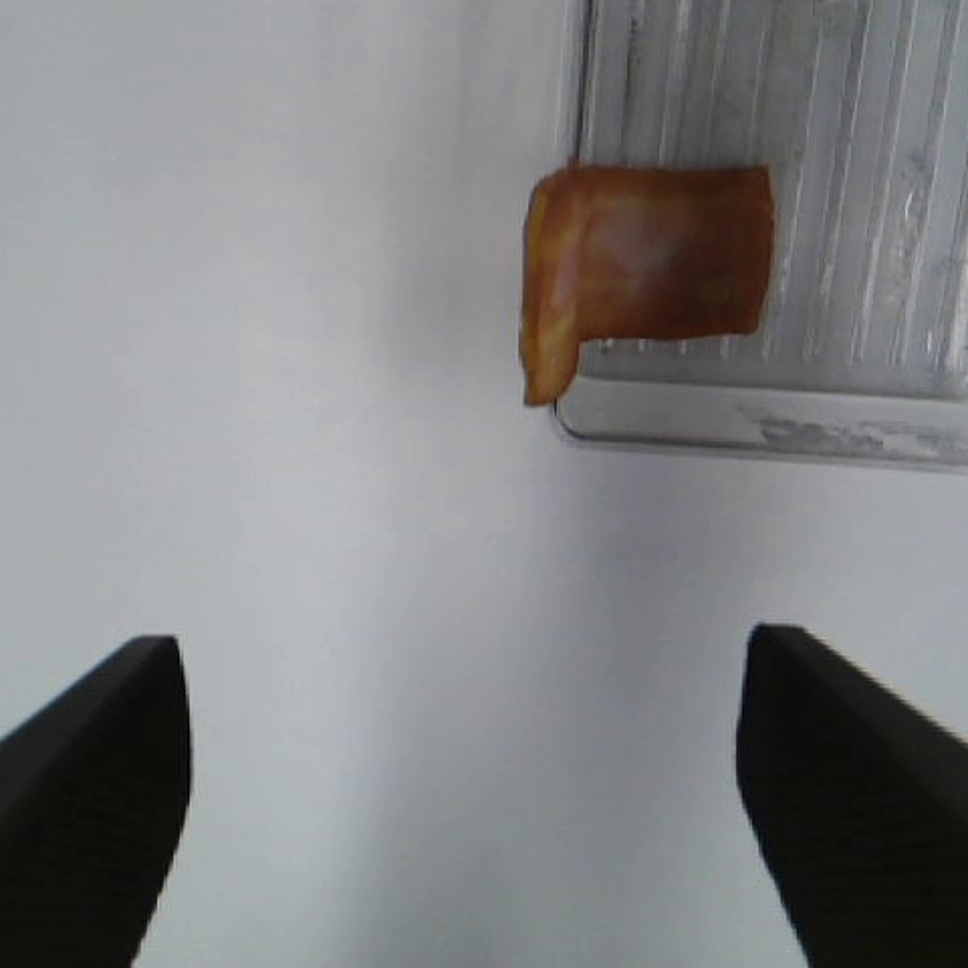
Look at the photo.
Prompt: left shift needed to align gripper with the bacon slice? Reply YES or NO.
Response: NO.

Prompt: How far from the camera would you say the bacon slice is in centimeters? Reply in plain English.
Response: The camera is separated from the bacon slice by 25.8 centimetres.

